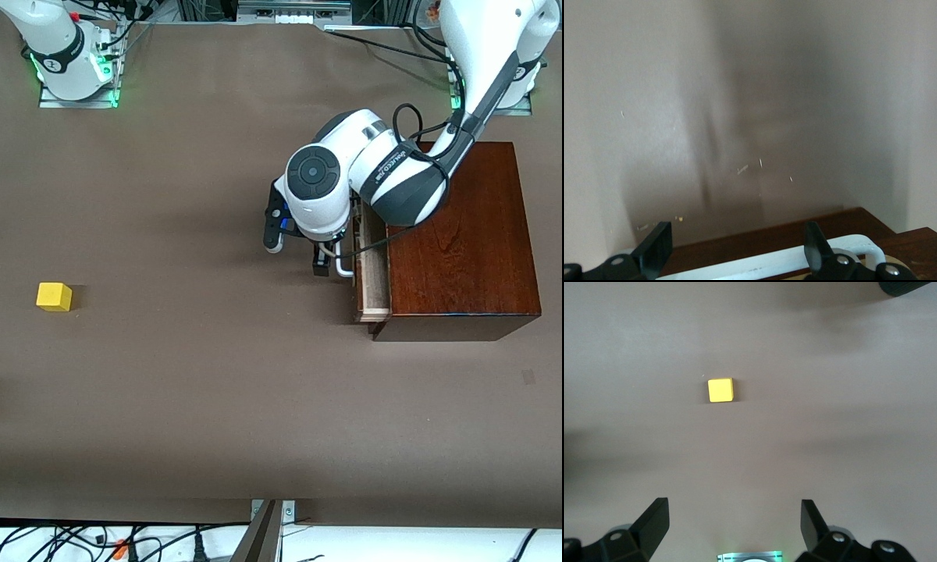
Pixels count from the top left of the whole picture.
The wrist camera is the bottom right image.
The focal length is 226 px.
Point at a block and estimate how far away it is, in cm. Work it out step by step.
Position in the image: (721, 390)
Endpoints: (708, 391), (732, 389)
Size in pixels = √((732 − 708)² + (391 − 389)²) = 24 px
Actual size ≈ 5.6 cm
Depth = focal length × actual size ÷ size in pixels = 226 × 5.6 ÷ 24 = 52.7 cm
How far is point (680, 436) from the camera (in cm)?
57.9
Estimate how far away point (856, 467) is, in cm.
60.5
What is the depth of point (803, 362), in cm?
53.6
